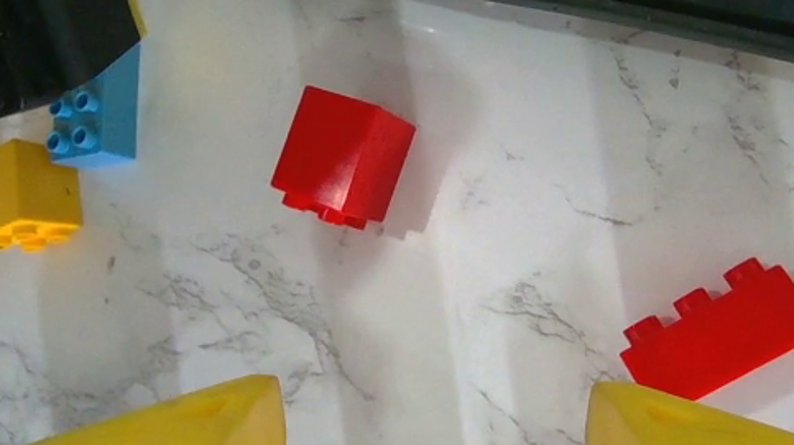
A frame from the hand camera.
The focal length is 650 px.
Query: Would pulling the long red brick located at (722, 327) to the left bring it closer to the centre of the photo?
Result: yes
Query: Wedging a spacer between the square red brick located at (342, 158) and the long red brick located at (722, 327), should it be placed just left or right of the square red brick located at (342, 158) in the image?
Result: right
